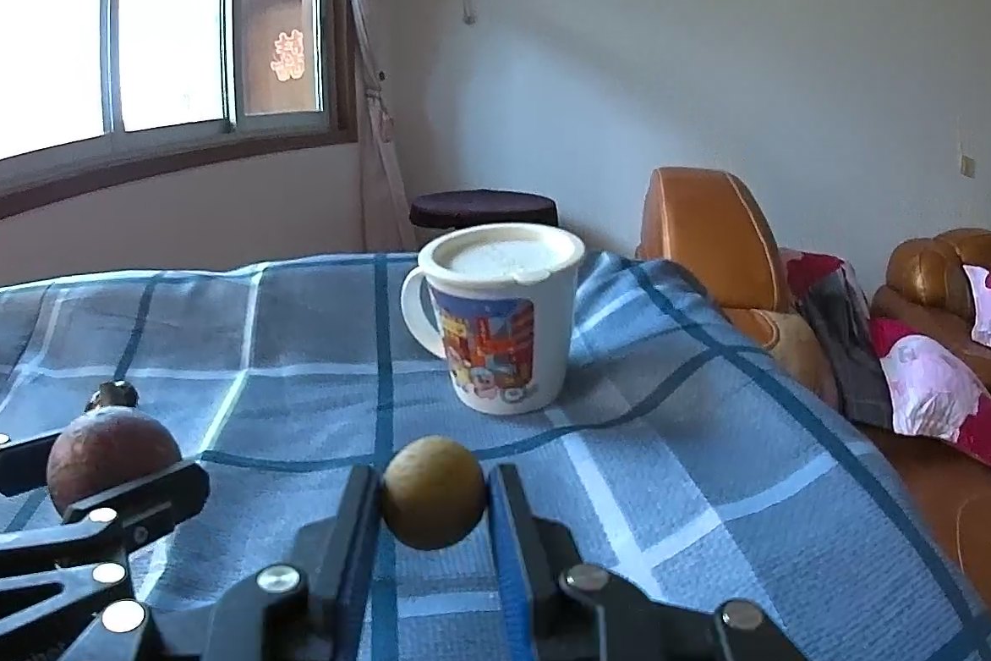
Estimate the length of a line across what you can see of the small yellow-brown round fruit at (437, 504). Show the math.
Real size ≈ 2.6 cm
Edge pixels: (407, 444), (457, 542)
Size in the image = √((457 - 407)² + (542 - 444)²) = 110 px
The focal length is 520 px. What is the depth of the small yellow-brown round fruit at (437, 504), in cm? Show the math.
Depth = focal length × real size / size in the image = 520 × 2.6 / 110 = 12.3 cm
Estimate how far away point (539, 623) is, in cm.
7.1
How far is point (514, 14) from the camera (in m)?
2.047
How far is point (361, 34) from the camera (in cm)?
205.4
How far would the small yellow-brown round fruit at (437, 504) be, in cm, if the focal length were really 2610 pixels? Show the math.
Depth = focal length × real size / size in the image = 2610 × 2.6 / 110 = 61.7 cm
